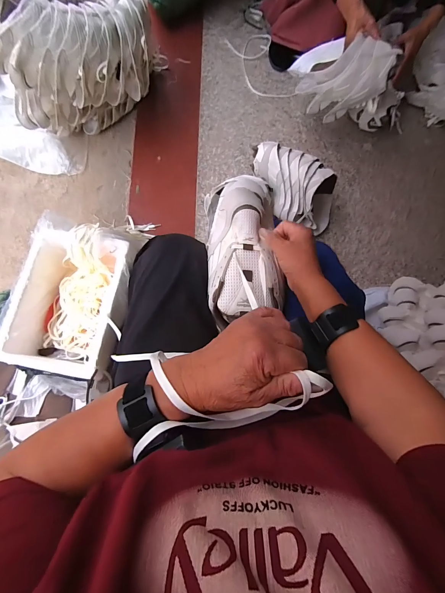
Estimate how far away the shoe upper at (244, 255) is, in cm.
45.2
